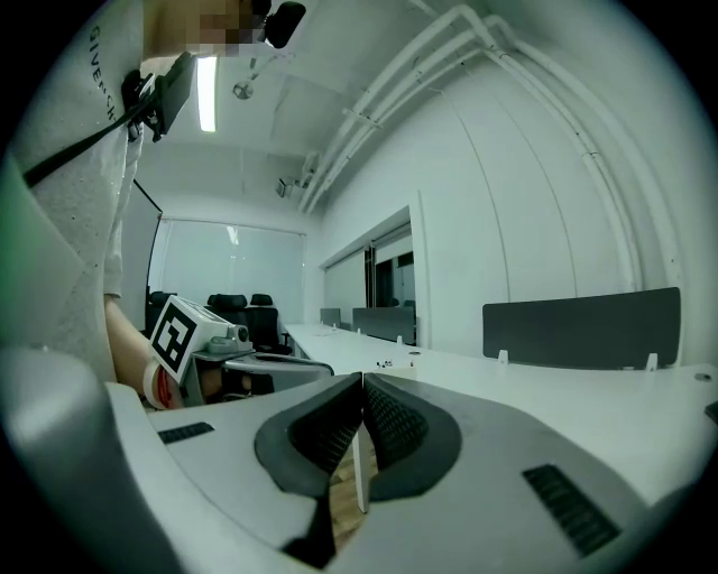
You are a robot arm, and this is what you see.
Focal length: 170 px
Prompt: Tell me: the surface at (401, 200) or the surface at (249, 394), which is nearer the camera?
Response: the surface at (249, 394)

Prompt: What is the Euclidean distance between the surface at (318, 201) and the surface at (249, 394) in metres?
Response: 3.67 metres

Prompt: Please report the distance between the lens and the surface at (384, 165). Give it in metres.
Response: 1.54 metres

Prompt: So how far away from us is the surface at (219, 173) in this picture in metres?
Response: 2.23 metres

